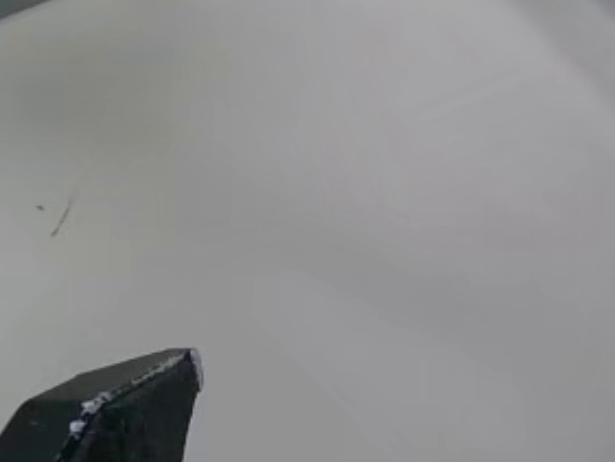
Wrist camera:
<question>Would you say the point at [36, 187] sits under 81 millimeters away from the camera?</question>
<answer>Nope.</answer>
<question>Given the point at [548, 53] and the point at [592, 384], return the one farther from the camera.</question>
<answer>The point at [548, 53], by depth.</answer>
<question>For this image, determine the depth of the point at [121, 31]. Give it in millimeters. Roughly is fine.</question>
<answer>Its depth is about 192 millimeters.</answer>
